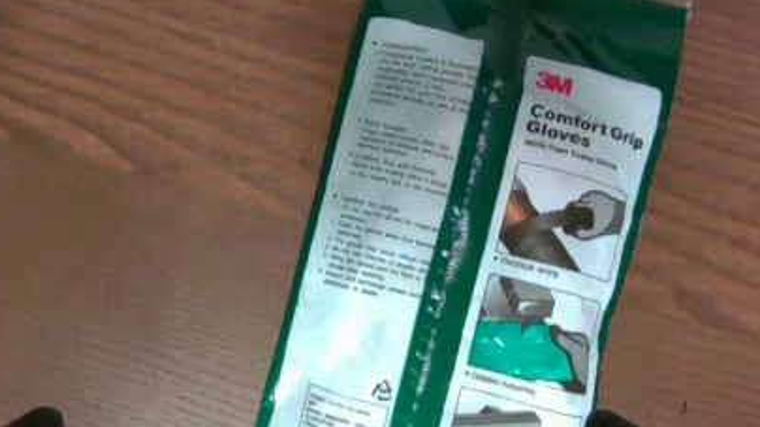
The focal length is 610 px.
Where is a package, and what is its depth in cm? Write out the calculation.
Pixel: (508, 87)
Endpoints: (305, 243), (609, 314)
Size in pixels = √((609 − 305)² + (314 − 243)²) = 312 px
Physical size ≈ 12.8 cm
Distance from the camera = focal length × physical size ÷ size in pixels = 610 × 12.8 ÷ 312 = 25.0 cm
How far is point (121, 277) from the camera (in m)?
0.271
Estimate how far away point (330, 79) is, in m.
0.273
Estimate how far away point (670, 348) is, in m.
0.257
